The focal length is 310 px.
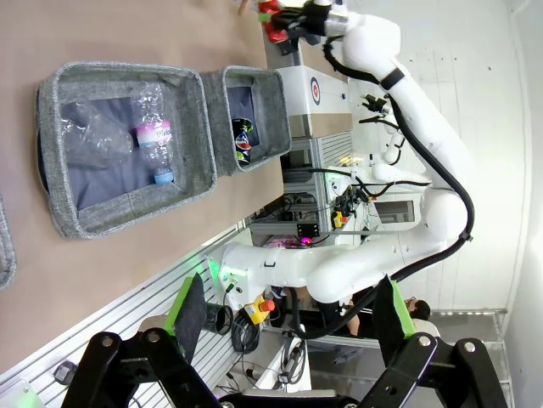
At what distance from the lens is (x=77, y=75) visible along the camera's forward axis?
32.5 cm

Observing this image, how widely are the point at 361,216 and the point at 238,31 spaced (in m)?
2.086

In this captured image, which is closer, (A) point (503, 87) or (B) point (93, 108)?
(B) point (93, 108)

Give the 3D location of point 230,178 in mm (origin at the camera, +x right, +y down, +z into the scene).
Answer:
(-107, -74, 731)

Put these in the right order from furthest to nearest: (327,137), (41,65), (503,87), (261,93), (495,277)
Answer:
(495,277) > (503,87) > (327,137) > (261,93) > (41,65)

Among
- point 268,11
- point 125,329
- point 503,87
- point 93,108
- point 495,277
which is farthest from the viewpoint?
point 495,277

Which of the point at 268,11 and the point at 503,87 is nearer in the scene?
the point at 268,11

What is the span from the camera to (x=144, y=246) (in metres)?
0.499

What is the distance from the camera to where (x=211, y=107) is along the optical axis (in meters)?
0.587

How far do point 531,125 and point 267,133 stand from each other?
3.119 m

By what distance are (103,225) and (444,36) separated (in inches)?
133.62

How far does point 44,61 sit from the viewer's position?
0.308 metres

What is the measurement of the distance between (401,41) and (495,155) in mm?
1543

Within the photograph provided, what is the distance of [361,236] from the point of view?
2591mm

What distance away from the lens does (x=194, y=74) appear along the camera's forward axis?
0.489m

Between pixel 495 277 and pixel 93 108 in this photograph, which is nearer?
pixel 93 108

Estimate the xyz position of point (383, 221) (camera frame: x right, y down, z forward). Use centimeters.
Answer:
(104.6, 11.1, 283.8)

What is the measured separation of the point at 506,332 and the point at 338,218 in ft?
9.358

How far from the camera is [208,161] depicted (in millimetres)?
541

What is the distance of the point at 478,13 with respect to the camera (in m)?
2.212

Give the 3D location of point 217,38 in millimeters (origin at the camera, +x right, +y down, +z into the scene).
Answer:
(-141, -419, 668)

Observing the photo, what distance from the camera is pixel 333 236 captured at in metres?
2.036

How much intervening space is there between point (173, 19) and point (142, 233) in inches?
17.18
